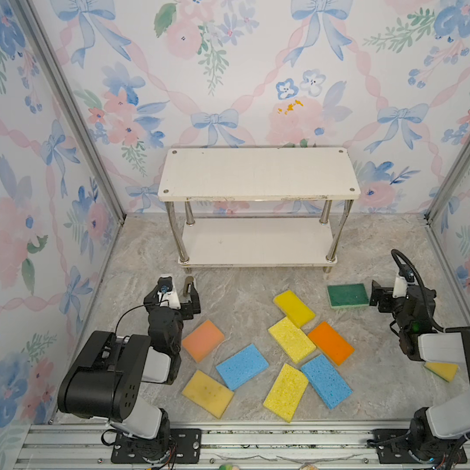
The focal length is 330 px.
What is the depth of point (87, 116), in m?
0.96
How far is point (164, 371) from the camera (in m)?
0.67
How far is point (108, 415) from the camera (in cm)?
44.8
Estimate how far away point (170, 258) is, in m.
1.11
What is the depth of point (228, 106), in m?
0.95
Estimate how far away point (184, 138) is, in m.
1.02
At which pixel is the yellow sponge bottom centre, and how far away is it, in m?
(287, 392), 0.822 m
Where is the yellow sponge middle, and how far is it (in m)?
(295, 341), 0.907 m
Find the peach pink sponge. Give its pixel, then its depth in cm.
(201, 343), 90.3 cm
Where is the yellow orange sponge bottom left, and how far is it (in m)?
(213, 396), 0.813 m
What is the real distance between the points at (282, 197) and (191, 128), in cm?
40.9
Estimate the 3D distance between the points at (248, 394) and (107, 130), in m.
0.87
